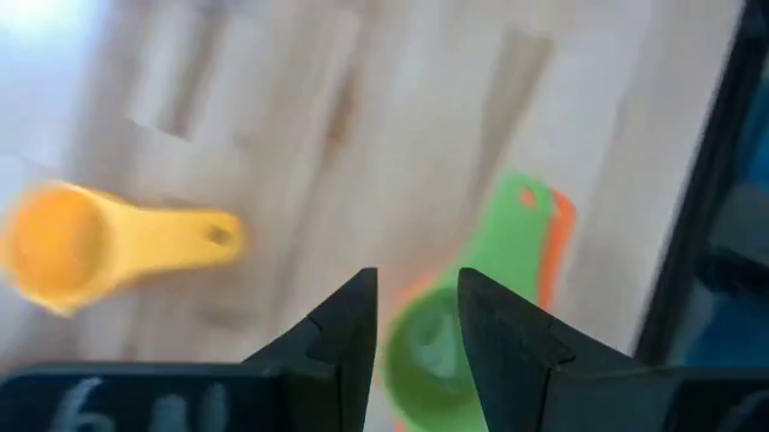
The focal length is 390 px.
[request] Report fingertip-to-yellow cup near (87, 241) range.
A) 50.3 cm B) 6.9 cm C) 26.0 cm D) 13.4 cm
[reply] C)
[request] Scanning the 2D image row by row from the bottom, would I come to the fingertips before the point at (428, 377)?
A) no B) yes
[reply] A)
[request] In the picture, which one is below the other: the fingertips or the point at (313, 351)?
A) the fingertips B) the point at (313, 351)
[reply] B)
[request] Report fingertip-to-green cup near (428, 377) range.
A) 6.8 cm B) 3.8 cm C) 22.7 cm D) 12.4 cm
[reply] D)
